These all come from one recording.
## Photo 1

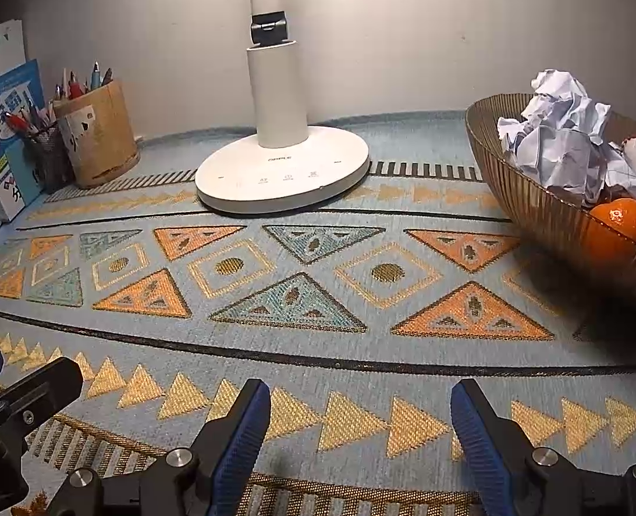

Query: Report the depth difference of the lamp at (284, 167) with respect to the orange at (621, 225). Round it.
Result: 7 inches
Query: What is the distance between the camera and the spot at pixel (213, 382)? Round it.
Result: 6 inches
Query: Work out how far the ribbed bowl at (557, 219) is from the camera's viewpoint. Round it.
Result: 5 inches
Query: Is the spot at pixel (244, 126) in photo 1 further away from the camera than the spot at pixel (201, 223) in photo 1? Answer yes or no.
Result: yes
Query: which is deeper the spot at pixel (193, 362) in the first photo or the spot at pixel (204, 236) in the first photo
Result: the spot at pixel (204, 236) in the first photo
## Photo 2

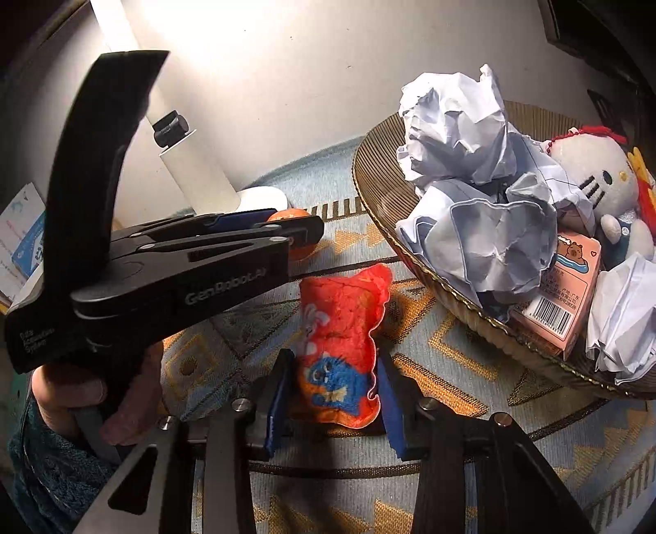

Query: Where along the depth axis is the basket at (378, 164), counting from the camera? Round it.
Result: 5 inches
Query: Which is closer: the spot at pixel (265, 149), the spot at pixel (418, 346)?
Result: the spot at pixel (418, 346)
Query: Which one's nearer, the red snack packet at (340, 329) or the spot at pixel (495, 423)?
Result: the spot at pixel (495, 423)
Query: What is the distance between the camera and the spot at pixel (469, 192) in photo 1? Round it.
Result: 11 inches
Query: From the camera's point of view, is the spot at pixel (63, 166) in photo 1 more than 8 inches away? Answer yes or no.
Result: yes
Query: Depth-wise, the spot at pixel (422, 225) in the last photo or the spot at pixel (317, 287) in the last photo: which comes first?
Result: the spot at pixel (422, 225) in the last photo
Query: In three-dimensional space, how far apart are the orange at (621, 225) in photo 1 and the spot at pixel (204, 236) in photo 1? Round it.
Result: 10 inches
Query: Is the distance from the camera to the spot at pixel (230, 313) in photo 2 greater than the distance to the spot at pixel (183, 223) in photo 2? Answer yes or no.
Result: yes
